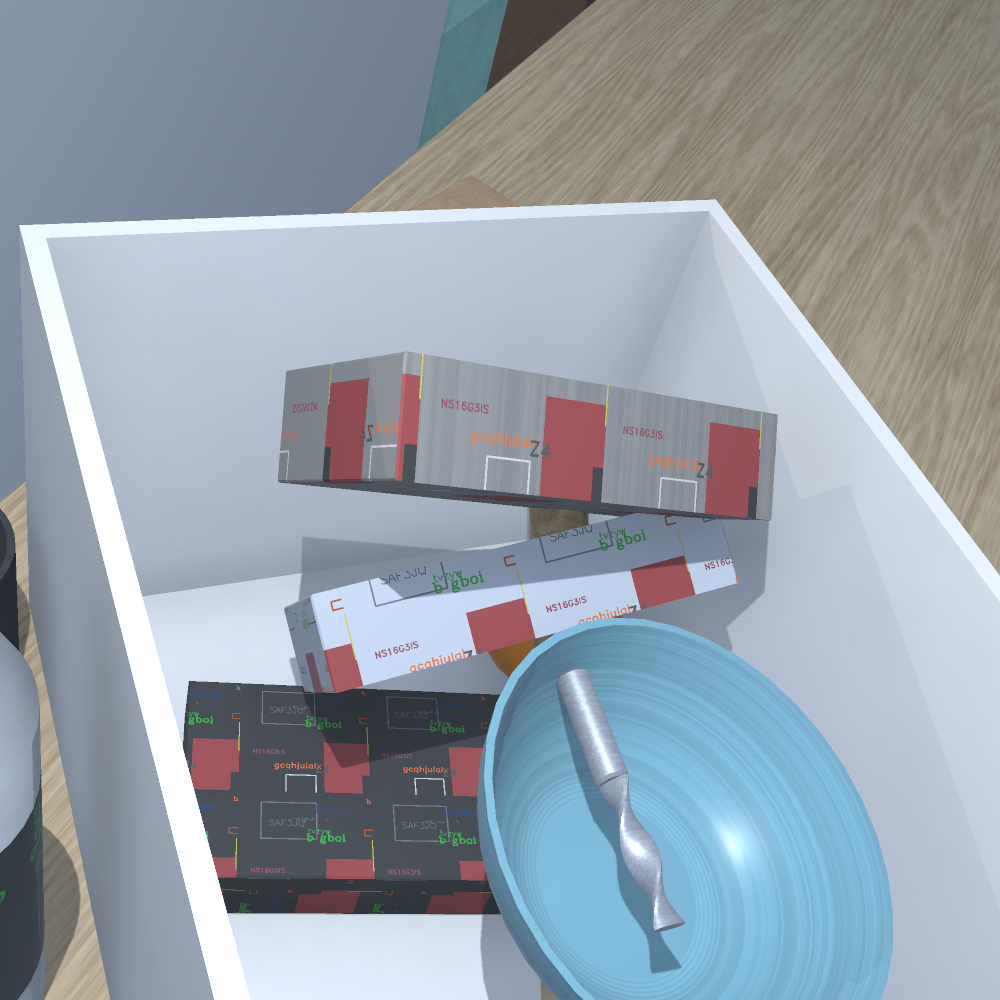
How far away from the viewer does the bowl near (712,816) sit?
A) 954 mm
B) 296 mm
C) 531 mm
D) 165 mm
C) 531 mm
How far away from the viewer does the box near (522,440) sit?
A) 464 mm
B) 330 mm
A) 464 mm
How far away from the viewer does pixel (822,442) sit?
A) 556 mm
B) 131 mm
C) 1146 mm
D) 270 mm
A) 556 mm
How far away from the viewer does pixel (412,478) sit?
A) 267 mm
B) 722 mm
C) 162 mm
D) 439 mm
D) 439 mm
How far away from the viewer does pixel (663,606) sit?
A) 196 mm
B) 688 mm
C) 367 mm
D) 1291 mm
B) 688 mm
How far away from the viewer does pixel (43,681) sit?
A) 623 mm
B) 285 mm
A) 623 mm
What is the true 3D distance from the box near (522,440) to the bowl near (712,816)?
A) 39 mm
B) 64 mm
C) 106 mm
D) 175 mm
D) 175 mm
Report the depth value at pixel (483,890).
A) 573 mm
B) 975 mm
A) 573 mm
